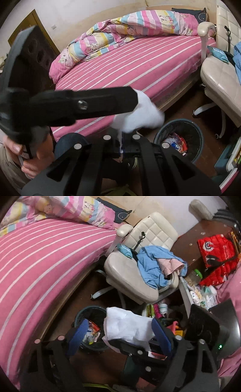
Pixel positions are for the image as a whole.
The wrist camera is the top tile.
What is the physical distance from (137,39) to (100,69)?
0.510 metres

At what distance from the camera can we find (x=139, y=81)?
42.9cm

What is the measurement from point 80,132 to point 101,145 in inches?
16.04

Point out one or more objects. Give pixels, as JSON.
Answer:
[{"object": "white tissue", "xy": [140, 114]}]

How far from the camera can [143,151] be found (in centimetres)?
6.5

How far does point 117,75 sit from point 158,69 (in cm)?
21.7

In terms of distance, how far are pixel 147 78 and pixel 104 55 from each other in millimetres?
497

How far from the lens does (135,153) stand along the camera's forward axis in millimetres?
70

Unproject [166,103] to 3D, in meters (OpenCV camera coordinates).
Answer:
(0.290, 0.038, 0.541)

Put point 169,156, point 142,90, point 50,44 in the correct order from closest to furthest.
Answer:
point 169,156, point 142,90, point 50,44

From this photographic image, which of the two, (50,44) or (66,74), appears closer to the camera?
(66,74)

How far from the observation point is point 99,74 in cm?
56.2

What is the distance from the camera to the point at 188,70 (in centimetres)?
45.7

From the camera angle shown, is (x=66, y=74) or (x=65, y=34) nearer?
(x=66, y=74)

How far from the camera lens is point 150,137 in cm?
67.2

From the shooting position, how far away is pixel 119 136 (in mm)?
92

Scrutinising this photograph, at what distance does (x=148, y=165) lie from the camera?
4.9cm

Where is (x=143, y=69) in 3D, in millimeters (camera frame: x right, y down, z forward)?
(113, -138, 443)
